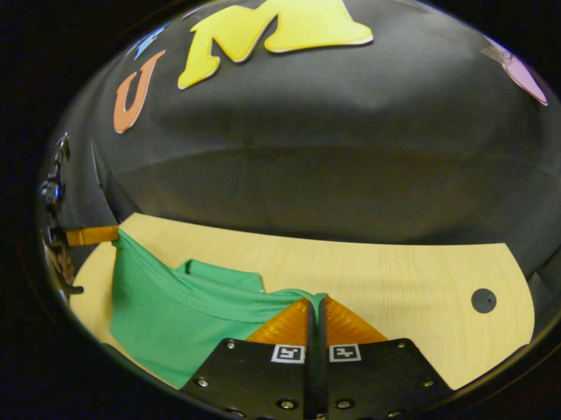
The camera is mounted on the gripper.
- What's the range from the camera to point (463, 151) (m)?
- It's about 0.149 m away.
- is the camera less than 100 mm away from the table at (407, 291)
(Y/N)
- N
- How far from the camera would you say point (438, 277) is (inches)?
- Maybe 7.4 in.
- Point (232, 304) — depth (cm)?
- About 22.1 cm from the camera.
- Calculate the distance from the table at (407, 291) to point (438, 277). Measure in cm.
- Straight line: 6.4 cm.
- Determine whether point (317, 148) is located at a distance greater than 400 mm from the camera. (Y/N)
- N
